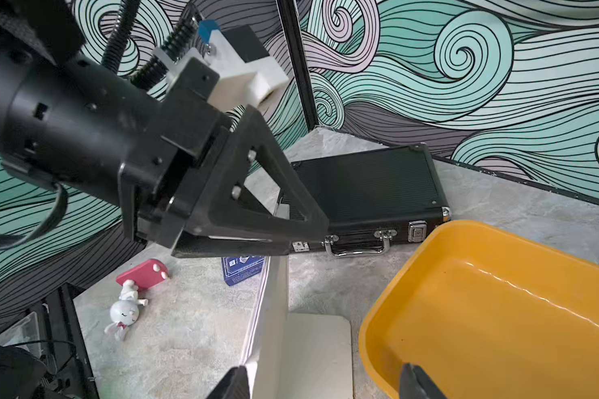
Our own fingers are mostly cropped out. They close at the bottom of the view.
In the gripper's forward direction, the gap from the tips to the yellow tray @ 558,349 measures 0.162 m.
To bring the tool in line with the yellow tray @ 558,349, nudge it right.
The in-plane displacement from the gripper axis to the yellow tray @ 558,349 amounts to 0.276 m right and 0.171 m down.
